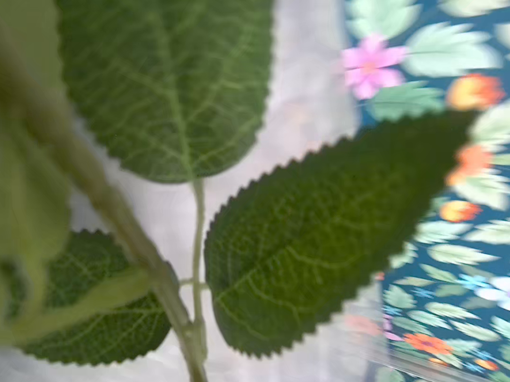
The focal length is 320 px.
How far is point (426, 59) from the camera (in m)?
0.29
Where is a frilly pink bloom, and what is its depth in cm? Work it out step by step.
Pixel: (370, 60)
Edges: (363, 39), (386, 87)
Span in pixels = sqrt((386 - 363)**2 + (87 - 39)**2) = 53 px
Physical span ~ 5.1 cm
Distance = focal length * physical span / span in pixels = 320 * 5.1 / 53 = 30.8 cm
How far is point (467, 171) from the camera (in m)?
0.35
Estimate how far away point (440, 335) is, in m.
0.66
